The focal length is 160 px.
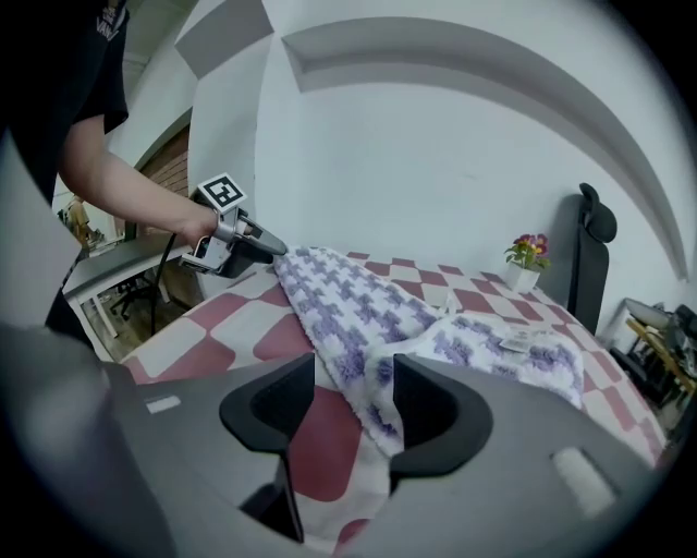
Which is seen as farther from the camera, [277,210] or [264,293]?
[277,210]

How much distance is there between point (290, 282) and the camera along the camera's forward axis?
26.2 cm

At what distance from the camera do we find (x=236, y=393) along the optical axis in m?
0.050

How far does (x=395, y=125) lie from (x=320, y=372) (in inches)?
24.48

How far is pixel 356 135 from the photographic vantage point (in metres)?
0.428

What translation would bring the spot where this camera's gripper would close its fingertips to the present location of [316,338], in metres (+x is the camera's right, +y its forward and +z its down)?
(-0.031, 0.065, 0.017)

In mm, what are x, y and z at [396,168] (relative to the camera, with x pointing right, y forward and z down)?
(140, 443, -325)

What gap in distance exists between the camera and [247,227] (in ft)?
0.830

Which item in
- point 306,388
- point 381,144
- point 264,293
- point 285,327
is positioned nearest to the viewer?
point 306,388

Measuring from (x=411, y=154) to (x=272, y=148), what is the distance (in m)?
0.412

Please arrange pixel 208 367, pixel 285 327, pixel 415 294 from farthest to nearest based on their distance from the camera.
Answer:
pixel 415 294
pixel 285 327
pixel 208 367

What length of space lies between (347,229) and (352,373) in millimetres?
485

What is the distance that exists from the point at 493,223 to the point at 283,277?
0.627 m

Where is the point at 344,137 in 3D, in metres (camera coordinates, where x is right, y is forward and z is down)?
(-0.021, 0.438, -0.438)

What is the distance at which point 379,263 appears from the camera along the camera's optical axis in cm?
43.9

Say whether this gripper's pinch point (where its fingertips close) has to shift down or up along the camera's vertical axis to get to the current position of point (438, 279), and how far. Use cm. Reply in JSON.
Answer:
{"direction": "up", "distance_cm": 4.1}

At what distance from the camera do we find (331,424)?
99 millimetres

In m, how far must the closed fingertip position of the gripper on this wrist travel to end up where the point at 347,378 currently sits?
0.043

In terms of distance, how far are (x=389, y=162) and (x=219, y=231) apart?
0.482 metres

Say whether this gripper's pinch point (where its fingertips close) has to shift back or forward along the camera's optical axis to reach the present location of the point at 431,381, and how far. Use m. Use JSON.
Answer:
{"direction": "back", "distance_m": 0.041}

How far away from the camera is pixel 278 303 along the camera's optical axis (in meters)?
0.242

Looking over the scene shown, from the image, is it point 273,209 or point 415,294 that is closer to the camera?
point 415,294

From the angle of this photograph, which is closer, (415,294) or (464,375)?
(464,375)

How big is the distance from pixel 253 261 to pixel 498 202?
69.6cm

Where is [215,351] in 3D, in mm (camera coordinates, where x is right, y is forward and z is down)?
(-153, 143, 86)

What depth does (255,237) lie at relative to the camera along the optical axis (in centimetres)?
26.2

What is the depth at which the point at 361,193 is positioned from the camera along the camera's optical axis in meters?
0.497
